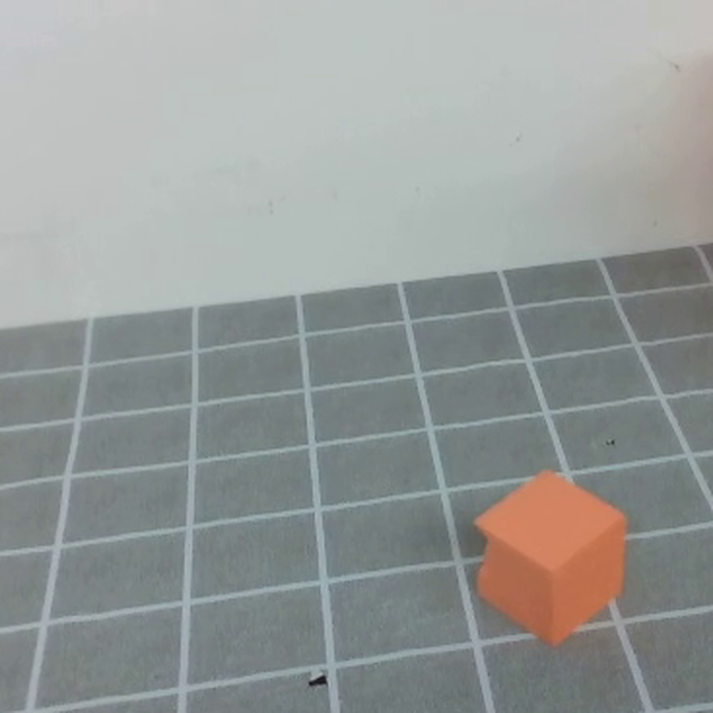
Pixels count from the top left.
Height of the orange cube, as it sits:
3.9 centimetres.
